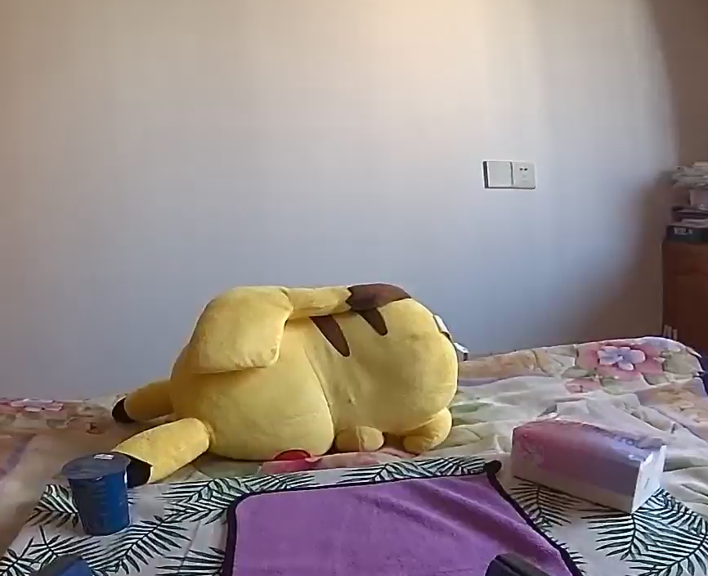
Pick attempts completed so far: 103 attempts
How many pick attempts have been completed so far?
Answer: 103 attempts
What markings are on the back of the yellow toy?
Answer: It has brown stripes on its back.
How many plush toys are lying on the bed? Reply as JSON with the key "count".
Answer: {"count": 1}
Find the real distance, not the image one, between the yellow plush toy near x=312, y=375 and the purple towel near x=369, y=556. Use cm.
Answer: 32 cm
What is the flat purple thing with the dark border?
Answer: It is a purple cloth, like a small towel, with a dark edge.
